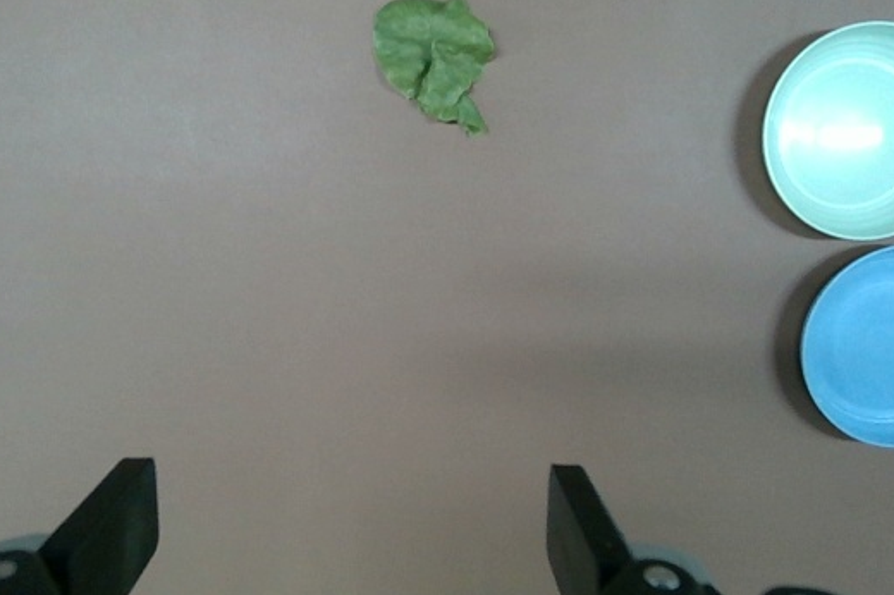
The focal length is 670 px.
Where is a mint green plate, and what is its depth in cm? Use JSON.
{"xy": [855, 107], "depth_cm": 62.3}
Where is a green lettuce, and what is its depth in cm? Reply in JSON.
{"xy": [434, 49], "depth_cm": 60.6}
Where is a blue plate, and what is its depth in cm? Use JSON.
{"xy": [869, 353], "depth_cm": 64.2}
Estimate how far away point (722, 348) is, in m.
0.651
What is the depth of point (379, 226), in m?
0.635
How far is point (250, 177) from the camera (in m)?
0.630
